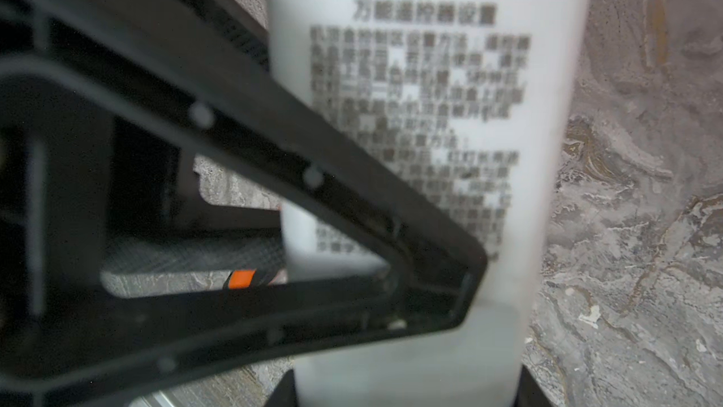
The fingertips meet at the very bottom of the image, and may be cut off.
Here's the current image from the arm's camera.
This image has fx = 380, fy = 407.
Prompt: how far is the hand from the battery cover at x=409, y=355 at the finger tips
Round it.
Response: 3 centimeters.

